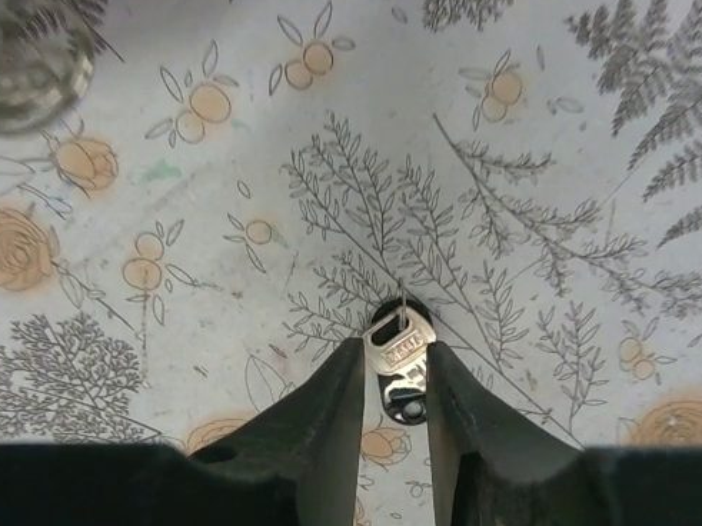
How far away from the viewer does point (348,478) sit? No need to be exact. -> 10 centimeters.
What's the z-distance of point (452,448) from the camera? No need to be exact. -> 8 centimeters.
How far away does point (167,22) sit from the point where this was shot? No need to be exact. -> 18 centimeters.
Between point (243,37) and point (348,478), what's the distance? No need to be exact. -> 14 centimeters.
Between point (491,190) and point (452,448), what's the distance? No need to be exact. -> 12 centimeters.
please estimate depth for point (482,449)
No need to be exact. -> 8 centimeters.
